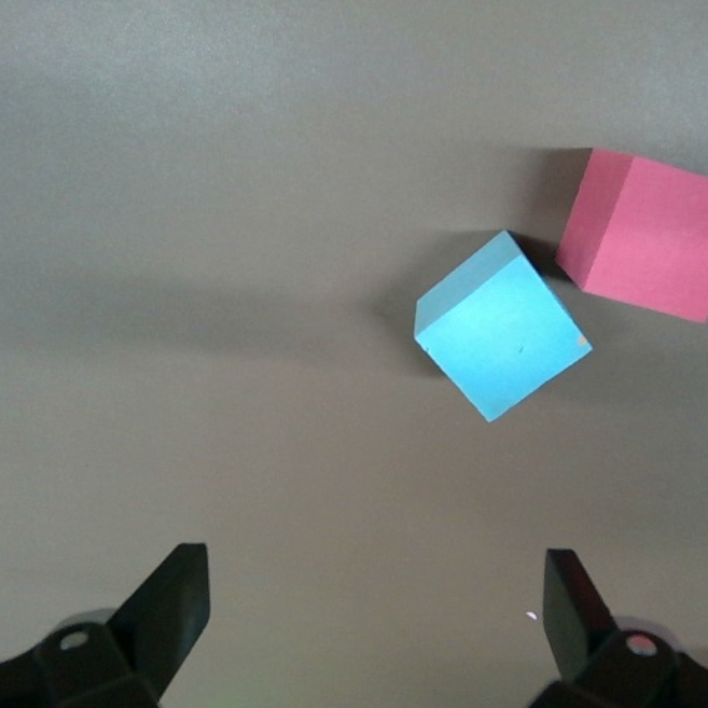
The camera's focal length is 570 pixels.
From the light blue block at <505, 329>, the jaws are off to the left as seen in the photo.
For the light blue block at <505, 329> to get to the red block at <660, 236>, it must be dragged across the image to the right.
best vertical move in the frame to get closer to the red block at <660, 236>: up
